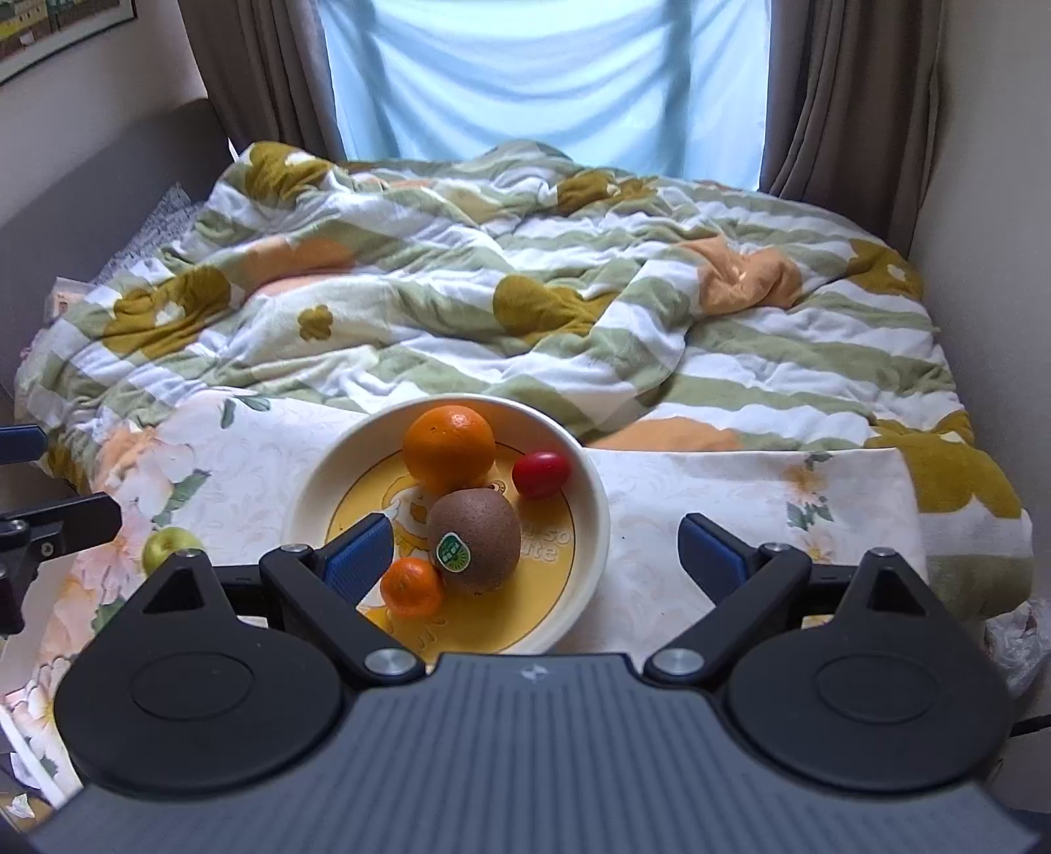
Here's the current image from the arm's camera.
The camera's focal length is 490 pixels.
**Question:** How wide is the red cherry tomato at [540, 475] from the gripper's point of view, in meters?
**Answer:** Just about 0.037 meters.

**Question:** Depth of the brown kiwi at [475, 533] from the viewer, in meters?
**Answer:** 0.254 meters, roughly.

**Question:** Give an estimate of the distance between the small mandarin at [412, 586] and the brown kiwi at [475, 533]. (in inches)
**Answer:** About 1.8 inches, straight-line.

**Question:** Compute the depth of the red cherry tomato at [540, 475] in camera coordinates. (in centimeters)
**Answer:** Estimated at 29.5 centimeters.

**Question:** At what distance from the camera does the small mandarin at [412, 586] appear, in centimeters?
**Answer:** Approximately 24.7 centimeters.

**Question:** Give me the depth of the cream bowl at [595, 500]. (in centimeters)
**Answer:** Its depth is about 27.6 centimeters.

